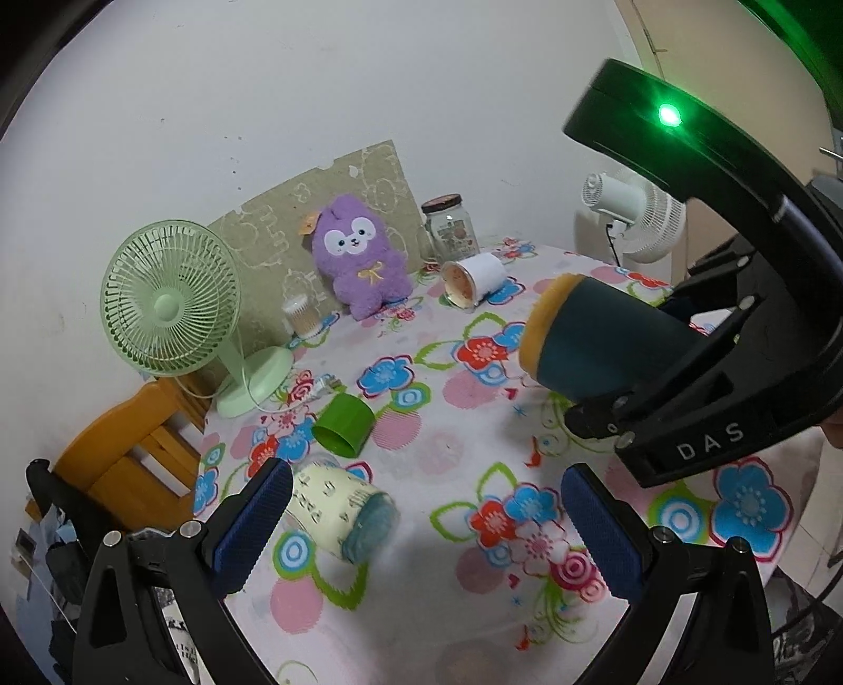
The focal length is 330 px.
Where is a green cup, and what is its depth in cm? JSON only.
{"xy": [345, 424], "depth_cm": 29.6}
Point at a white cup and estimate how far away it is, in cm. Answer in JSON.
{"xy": [474, 280], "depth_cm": 42.2}
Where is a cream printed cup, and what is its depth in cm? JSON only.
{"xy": [337, 517], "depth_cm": 19.3}
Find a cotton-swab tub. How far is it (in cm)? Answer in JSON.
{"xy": [303, 316], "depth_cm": 56.1}
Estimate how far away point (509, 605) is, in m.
0.163
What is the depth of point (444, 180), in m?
0.604
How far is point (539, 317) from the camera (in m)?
0.145
